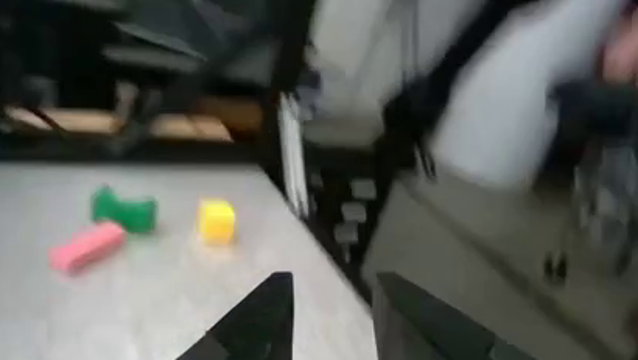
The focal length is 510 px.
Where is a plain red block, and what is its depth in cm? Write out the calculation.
Pixel: (95, 242)
Endpoints: (54, 265), (122, 229)
Span in pixels = √((122 − 54)² + (265 − 229)²) = 77 px
Physical span ≈ 7.3 cm
Distance = focal length × physical span / span in pixels = 510 × 7.3 / 77 = 48.4 cm
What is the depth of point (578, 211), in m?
3.047
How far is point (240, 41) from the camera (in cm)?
62.0
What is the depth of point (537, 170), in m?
3.263
